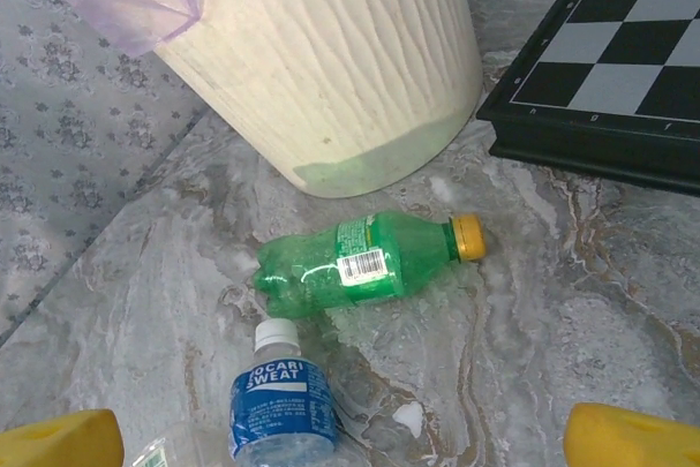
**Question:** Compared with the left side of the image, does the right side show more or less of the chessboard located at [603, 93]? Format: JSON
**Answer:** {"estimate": "more"}

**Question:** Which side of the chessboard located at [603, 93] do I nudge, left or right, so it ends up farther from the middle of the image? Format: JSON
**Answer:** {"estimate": "left"}

